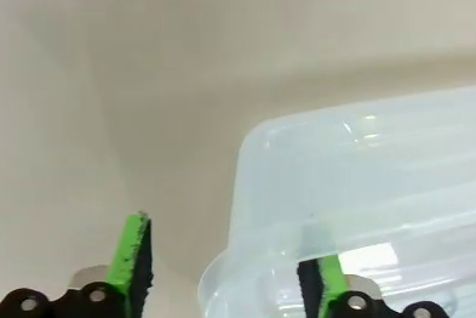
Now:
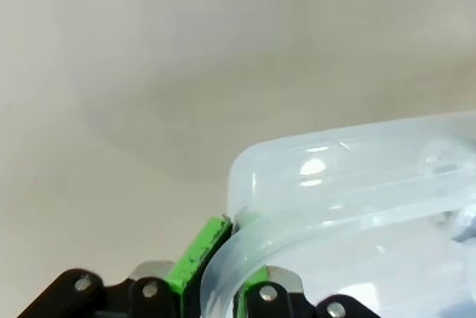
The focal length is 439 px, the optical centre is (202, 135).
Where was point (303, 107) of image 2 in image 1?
out of view
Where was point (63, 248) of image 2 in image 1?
[409, 61]
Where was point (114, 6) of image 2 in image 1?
out of view
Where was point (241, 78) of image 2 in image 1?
out of view
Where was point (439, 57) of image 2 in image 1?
out of view
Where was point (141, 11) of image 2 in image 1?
out of view
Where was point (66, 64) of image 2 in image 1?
out of view
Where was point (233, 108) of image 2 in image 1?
out of view
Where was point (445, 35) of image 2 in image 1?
out of view
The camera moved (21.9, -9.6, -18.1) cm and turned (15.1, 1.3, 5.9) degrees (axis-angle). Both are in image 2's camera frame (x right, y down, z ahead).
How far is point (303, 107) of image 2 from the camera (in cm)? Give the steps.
In image 1: out of view, so can't triangulate
Depth by eye ≈ 34.7 cm
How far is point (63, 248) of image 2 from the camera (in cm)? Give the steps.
In image 1: (409, 61)
Lens distortion: too large to triangulate
Depth by eye ≈ 37.8 cm
